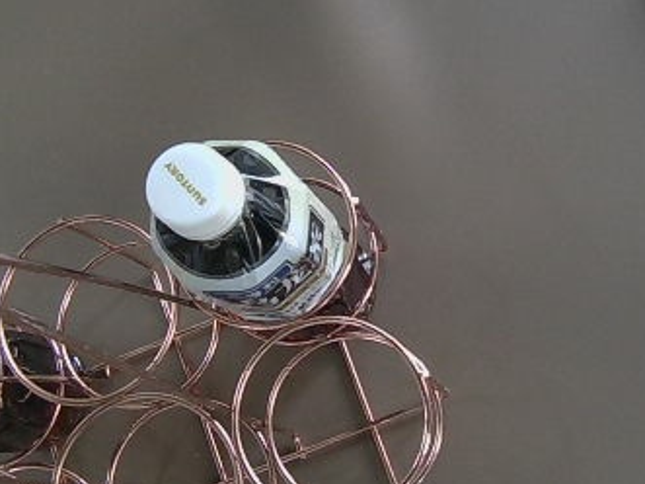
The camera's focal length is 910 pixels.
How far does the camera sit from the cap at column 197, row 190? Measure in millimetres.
302 millimetres

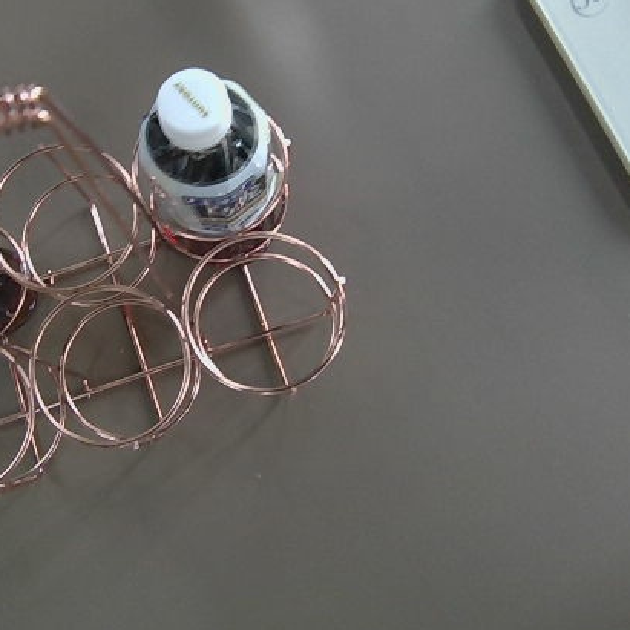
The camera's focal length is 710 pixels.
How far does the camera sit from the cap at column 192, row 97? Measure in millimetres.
293 millimetres

